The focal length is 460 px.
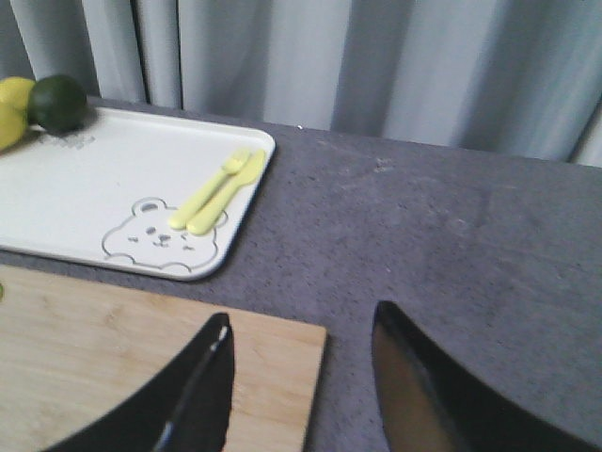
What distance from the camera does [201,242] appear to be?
0.463 meters

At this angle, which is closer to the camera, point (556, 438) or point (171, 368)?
point (556, 438)

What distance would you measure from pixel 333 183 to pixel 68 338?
1.060 feet

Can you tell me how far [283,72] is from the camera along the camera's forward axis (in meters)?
0.645

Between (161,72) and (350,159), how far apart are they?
0.295m

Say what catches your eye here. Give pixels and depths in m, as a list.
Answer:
- cutting board [114,349]: 0.355 m

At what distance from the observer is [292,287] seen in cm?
42.9

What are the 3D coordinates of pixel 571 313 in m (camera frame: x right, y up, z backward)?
(0.247, -0.088, -0.422)

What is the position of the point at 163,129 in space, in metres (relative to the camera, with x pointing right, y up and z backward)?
(-0.180, 0.115, -0.622)

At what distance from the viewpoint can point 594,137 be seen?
595mm

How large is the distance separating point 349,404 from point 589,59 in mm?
485

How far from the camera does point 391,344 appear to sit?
0.096 meters

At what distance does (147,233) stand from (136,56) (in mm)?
311

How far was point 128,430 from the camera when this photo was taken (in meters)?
0.067

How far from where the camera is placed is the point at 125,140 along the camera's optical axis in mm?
597

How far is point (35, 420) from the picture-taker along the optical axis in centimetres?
31.3

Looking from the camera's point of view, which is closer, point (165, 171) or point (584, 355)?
point (584, 355)
